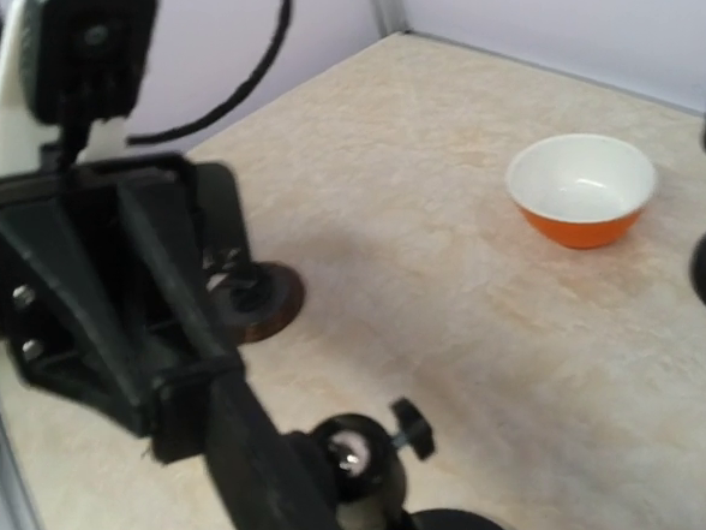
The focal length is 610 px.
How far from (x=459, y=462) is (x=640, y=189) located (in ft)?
0.841

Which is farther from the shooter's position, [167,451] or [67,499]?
[67,499]

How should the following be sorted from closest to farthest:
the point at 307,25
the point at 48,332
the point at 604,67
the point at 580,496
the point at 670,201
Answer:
the point at 48,332 → the point at 580,496 → the point at 670,201 → the point at 604,67 → the point at 307,25

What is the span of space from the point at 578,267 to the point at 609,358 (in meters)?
0.092

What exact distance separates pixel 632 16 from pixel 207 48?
52.9 centimetres

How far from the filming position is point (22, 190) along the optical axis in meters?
0.182

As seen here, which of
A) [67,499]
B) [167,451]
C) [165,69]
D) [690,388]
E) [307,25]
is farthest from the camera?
[307,25]

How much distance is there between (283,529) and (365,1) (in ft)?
2.977

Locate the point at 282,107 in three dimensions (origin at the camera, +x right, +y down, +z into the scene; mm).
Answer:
(-93, -210, 801)

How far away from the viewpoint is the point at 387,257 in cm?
53.4

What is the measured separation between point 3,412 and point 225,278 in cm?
25.1

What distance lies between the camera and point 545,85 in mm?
684

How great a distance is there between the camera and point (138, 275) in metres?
0.186

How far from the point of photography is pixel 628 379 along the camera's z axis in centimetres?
38.8

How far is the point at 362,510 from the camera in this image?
0.167 meters

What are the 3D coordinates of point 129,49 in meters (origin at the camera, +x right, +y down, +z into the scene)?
(-0.065, -0.063, 0.168)

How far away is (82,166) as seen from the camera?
0.675ft

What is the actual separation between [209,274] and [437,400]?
201mm

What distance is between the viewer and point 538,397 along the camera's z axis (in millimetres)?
397

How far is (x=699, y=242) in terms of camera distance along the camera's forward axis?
17.41 inches

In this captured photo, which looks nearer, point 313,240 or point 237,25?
point 313,240

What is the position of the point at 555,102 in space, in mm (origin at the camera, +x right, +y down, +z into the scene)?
(226, -181, 654)

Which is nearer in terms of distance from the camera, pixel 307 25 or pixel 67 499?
pixel 67 499
